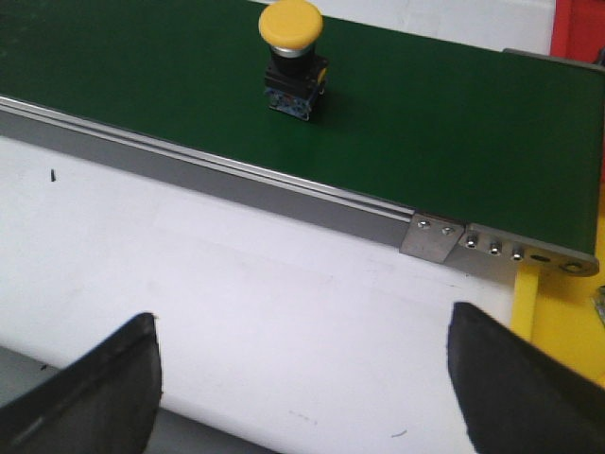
in-plane offset from the gripper's centerline to the yellow button at pixel (290, 24): Left 1cm, up 8cm.
Euclidean distance to the yellow tray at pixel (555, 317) from fingertips: 28cm.
camera-to-yellow button at pixel (290, 24) distance: 28cm.
